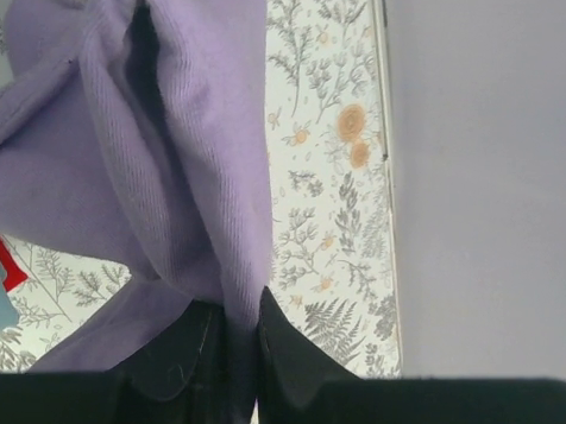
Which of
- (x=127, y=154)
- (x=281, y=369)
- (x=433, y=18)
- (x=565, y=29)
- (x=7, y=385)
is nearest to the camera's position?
(x=7, y=385)

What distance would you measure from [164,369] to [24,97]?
9.7 centimetres

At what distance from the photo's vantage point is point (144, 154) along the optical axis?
115 millimetres

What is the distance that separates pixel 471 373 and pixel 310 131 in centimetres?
41.1

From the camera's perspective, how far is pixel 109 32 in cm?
10.2

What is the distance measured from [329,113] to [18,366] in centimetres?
37.7

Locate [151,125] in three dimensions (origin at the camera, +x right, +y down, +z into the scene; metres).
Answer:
(-0.033, -0.022, 0.115)

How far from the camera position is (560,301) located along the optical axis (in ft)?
1.557

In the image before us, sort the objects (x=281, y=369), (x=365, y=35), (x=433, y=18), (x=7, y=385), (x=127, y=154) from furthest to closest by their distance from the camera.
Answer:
(x=365, y=35) → (x=433, y=18) → (x=127, y=154) → (x=281, y=369) → (x=7, y=385)

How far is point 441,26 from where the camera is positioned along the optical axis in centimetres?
44.5

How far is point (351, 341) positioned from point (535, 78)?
0.394 m

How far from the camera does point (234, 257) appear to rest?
0.121 metres

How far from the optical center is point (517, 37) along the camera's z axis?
15.50 inches

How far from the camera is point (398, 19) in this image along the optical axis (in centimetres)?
48.1

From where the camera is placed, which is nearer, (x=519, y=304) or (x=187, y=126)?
(x=187, y=126)

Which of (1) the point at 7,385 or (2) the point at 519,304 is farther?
(2) the point at 519,304

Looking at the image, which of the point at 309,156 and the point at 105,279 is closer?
the point at 105,279

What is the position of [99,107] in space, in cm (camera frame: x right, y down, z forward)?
(-4.3, -2.5, 10.7)

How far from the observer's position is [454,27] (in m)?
0.435

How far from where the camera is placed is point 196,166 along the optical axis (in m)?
0.120

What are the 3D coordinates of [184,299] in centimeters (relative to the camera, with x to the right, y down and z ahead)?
(-2.9, 2.6, 13.4)

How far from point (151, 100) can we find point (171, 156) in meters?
0.015

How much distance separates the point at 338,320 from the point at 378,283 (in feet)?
0.248
